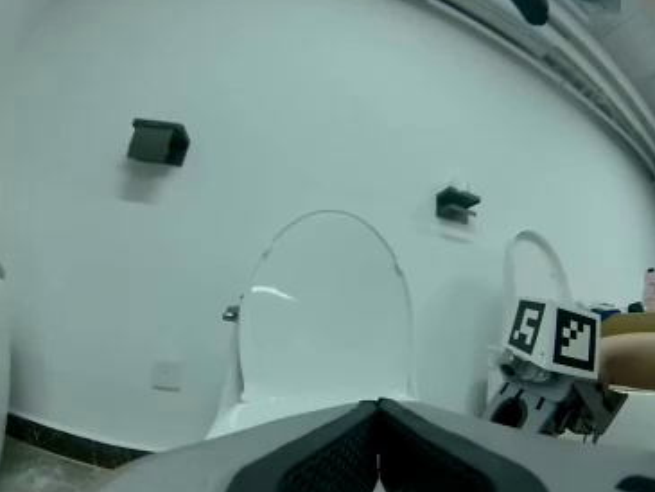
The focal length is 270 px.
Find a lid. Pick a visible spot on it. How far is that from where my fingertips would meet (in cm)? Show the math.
Where the fingertips would meet: at (386, 391), depth ≈ 11.0 cm
Lid: at (325, 316), depth ≈ 54.1 cm
Forward = object depth - fingertip depth = 54.1 - 11.0 = 43.1 cm
Right of the fingertips ≈ -9.4 cm
Down from the fingertips ≈ 4.9 cm
Straight-line distance = √(forward² + right² + down²) = √(43.1² + (-9.4)² + 4.9²) = 44.4 cm
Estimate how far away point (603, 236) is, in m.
1.634
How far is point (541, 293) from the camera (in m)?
0.990
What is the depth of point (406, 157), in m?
1.063
